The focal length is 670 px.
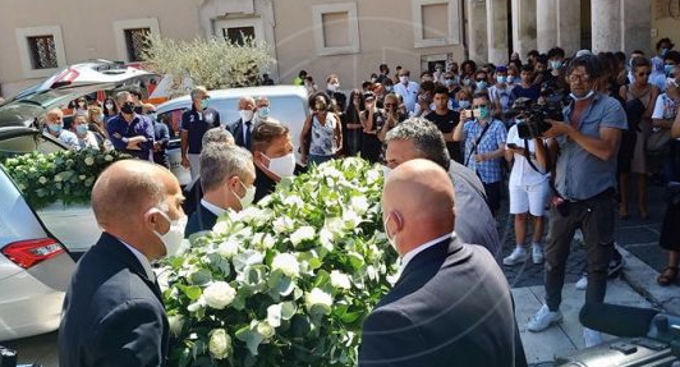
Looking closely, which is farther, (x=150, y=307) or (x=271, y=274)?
(x=271, y=274)

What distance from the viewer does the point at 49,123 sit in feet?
33.4

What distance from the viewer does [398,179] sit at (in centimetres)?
205

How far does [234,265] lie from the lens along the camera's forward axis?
8.68 ft

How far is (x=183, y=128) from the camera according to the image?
9552mm

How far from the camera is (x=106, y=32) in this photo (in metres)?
27.4

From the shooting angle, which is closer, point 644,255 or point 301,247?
point 301,247

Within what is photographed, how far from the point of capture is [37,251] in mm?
4724

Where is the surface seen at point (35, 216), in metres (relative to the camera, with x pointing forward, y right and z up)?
(4.82, -2.14, -0.23)

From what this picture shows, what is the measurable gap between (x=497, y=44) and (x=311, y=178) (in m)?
16.9

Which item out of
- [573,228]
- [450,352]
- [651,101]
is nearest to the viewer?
[450,352]

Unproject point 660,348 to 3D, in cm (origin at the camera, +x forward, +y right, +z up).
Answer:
(138, 67, -35)

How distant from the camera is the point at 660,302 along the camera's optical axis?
16.8ft

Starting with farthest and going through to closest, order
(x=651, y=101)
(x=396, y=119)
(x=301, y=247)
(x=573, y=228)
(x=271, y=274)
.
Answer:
(x=396, y=119)
(x=651, y=101)
(x=573, y=228)
(x=301, y=247)
(x=271, y=274)

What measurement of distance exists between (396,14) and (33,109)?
68.2 ft

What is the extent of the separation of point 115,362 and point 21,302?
3207 millimetres

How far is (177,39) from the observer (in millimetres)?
27044

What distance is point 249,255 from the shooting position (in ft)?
8.91

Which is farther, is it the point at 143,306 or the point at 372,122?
the point at 372,122

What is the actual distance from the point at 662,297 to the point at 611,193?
1.44m

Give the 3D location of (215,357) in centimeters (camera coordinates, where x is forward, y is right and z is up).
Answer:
(229, -42, -59)

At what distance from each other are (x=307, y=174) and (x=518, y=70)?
27.9 feet

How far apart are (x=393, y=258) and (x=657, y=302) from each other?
2.96 metres
